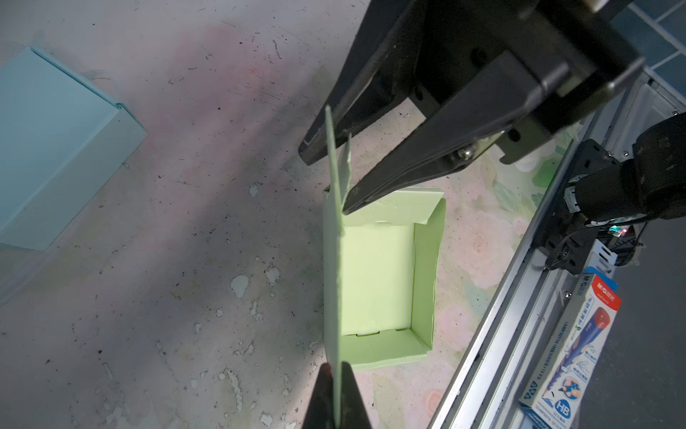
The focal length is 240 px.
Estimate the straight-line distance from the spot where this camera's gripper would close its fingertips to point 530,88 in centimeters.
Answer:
11.7

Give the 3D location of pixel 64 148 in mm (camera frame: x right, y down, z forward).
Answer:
(-245, -74, 219)

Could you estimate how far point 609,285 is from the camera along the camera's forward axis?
317mm

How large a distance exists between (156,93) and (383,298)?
347mm

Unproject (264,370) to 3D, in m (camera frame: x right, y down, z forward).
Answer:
(-0.071, 0.130, 0.248)

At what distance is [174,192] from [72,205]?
8.8cm

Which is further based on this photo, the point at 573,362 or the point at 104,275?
the point at 573,362

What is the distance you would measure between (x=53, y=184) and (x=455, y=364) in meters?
0.441

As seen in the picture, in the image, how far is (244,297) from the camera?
0.848ft

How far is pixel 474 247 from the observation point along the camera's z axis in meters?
0.314

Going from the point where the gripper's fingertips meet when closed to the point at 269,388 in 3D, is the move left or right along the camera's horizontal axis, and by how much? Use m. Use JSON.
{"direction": "left", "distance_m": 0.065}

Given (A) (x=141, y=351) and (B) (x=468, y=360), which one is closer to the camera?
(A) (x=141, y=351)

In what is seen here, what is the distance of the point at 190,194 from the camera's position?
271 mm

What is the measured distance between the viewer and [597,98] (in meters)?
0.083

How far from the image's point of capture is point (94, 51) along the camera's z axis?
0.284 m

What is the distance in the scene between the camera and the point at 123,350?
0.233 metres

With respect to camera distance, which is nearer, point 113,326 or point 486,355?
point 113,326

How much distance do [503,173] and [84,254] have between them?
1.695 ft

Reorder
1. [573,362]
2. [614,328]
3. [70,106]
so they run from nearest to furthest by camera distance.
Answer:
1. [70,106]
2. [573,362]
3. [614,328]

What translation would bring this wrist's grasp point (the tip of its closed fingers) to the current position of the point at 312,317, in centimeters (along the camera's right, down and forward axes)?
(-2.3, 3.4, 17.0)

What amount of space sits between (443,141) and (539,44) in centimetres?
3.9

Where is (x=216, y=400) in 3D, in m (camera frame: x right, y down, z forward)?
(-0.116, 0.152, 0.237)

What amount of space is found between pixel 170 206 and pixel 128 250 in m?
0.057

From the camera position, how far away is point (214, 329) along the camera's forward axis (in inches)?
9.78

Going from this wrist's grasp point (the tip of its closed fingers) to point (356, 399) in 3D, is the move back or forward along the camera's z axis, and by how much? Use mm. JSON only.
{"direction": "back", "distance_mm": 21}

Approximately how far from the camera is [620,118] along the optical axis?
0.402 m

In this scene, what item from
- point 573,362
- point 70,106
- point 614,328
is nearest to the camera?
point 70,106
